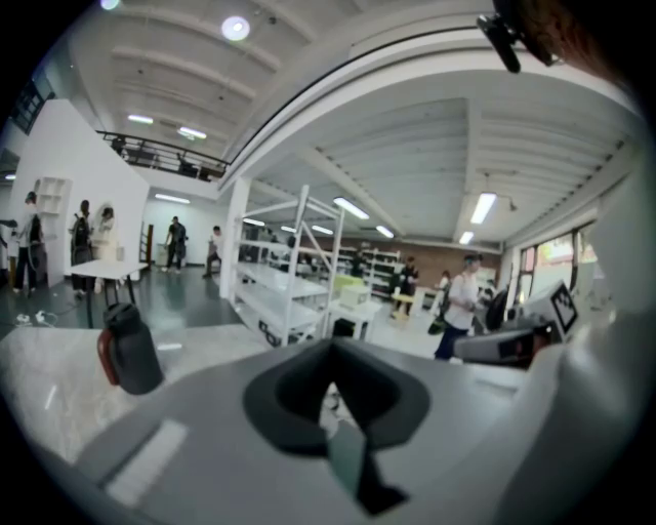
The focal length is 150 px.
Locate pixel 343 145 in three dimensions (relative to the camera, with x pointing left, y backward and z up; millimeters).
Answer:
(-198, -1749, 1565)

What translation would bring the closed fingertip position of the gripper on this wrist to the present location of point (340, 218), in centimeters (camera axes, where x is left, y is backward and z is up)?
(-12.4, -156.2, 54.4)

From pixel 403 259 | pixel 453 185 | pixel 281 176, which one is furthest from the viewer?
pixel 403 259

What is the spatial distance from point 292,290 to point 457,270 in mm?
5975

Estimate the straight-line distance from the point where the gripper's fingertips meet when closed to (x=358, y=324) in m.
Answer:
1.748

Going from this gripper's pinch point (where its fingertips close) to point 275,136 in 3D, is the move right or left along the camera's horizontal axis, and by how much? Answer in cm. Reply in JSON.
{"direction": "left", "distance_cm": 68.8}

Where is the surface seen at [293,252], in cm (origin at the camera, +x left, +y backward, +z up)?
(29.6, -127.5, 8.7)

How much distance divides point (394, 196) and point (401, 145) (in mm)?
1526

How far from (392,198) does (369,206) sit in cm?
52.7

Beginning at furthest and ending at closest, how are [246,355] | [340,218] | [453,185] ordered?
1. [453,185]
2. [340,218]
3. [246,355]

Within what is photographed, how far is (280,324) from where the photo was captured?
4.700ft

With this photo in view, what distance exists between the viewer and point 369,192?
9.937ft

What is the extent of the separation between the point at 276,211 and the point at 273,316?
121.6 cm

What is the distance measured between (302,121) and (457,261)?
6149mm

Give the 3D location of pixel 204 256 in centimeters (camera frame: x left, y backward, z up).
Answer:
(452.1, -472.5, 22.6)

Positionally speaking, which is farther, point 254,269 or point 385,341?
point 385,341

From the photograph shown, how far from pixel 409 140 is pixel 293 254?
1.852m

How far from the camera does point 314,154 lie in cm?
189.4

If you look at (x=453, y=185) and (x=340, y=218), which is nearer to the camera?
(x=340, y=218)

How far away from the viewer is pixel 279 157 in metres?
1.758

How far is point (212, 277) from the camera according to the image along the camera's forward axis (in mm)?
3849

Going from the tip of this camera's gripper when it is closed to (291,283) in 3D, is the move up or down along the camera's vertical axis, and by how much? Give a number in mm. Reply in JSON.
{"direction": "down", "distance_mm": 122}

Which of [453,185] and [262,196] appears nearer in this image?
[453,185]

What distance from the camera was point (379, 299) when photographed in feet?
18.642

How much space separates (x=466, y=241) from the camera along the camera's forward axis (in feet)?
11.689

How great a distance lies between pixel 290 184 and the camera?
3211mm

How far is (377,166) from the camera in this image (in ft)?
6.870
